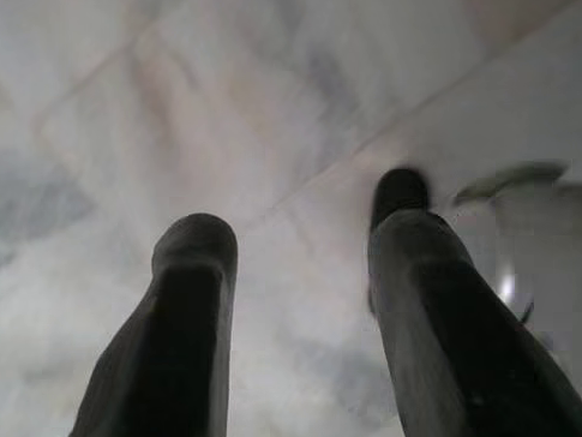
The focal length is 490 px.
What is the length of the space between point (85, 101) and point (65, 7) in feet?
0.38

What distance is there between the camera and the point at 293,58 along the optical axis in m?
0.59

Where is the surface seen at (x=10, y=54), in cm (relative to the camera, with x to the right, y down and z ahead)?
(-35.4, -20.7, 60.1)

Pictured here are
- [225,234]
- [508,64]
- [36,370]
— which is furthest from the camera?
[36,370]

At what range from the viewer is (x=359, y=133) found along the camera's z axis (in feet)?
1.96

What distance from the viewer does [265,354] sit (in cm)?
63.3

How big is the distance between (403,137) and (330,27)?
0.519 feet

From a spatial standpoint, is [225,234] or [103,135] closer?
[225,234]

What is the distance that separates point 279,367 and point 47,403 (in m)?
0.32

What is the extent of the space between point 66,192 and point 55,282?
0.395 feet

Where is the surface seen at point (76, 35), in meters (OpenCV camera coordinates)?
(-0.267, -0.228, 0.597)

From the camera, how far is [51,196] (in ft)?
2.03

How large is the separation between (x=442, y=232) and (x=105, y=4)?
0.62 m

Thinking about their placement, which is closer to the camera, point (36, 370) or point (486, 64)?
point (486, 64)

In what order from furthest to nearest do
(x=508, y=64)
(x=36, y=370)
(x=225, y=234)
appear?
(x=36, y=370)
(x=508, y=64)
(x=225, y=234)

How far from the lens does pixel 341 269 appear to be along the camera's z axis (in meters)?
0.62

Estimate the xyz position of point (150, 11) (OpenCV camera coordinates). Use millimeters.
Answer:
(-172, -254, 591)

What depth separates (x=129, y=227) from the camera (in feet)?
2.04

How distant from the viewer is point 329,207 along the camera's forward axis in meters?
0.61

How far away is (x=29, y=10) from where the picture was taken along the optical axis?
0.59m

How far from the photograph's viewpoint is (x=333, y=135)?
0.60 meters

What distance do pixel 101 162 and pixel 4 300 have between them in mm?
232
